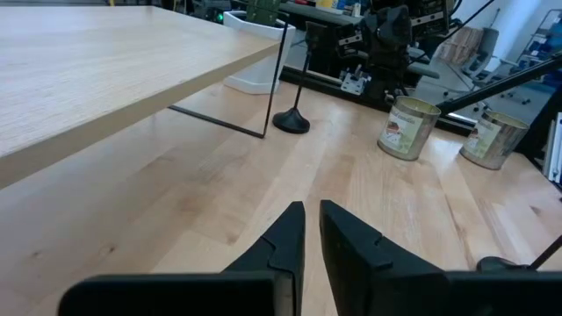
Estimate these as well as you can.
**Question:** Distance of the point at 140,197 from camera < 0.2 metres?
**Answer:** no

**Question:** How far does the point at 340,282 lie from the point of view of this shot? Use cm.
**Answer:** 8.0 centimetres

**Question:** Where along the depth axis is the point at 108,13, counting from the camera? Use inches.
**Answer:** 11.7 inches

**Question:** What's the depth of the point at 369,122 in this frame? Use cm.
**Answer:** 60.9 centimetres

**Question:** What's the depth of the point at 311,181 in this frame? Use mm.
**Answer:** 377 millimetres

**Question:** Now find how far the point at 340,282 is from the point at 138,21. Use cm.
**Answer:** 33.0 centimetres

